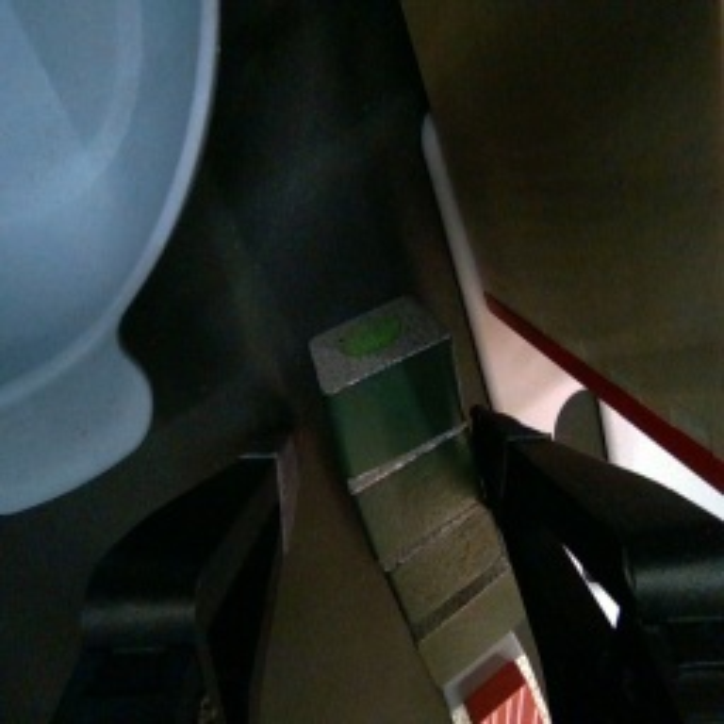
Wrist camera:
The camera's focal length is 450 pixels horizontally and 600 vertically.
In camera coordinates, point <162, 677> has a depth of 7 centimeters.
Point <702, 550> appears at a camera distance of 7 centimeters.
Point <674, 603> lies at roughly 7 centimeters from the camera.
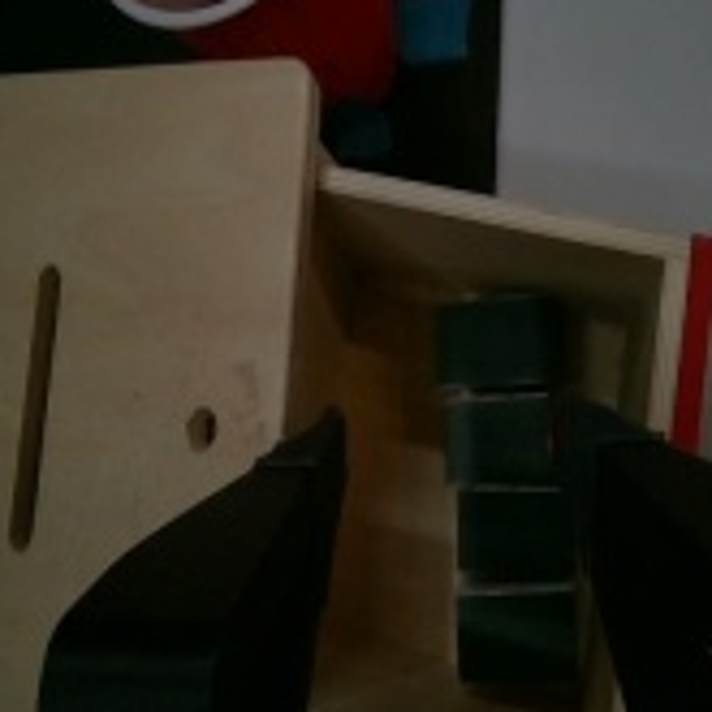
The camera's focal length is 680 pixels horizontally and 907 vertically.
In camera coordinates, point <49, 705> has a depth of 7 centimeters.
Point <36, 269> appears at a camera distance of 21 centimeters.
Point <15, 696> lies at roughly 20 centimeters from the camera.
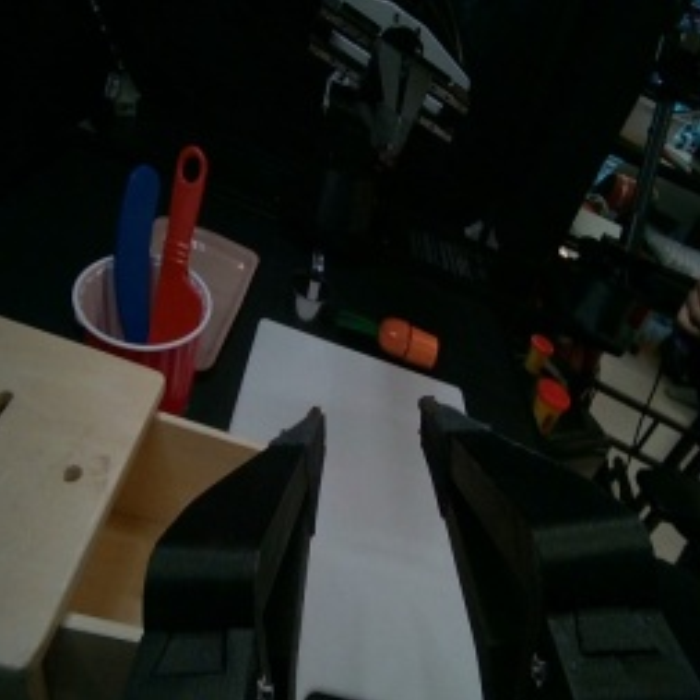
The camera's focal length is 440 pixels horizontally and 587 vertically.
In camera coordinates, point <186, 314> has a depth of 39 centimeters.
Point <607, 560> appears at a camera distance of 7 centimeters.
Point <585, 579> lies at roughly 7 centimeters from the camera.
